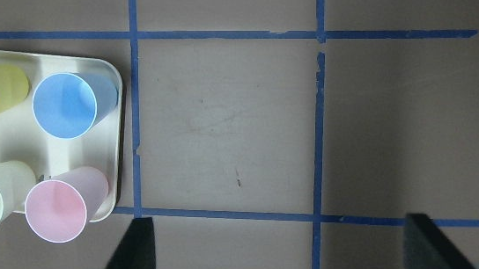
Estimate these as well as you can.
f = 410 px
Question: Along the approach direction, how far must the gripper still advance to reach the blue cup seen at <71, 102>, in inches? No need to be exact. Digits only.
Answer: 14

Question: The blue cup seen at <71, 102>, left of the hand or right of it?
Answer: left

